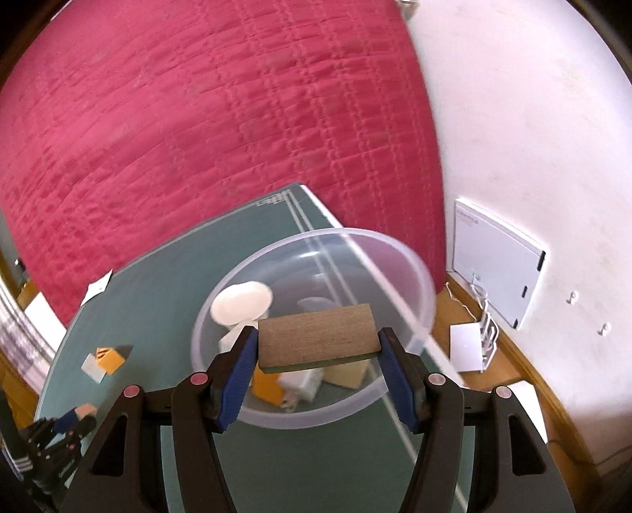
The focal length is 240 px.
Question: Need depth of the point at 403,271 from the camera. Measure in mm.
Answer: About 223 mm.

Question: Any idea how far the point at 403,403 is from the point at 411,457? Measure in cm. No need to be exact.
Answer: The distance is about 9 cm.

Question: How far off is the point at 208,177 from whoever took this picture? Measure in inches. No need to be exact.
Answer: 23 in or so.

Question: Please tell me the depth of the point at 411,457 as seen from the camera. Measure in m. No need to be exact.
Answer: About 0.11 m from the camera.

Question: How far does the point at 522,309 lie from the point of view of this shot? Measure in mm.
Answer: It's about 558 mm away.

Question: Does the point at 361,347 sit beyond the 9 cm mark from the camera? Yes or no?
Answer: Yes.

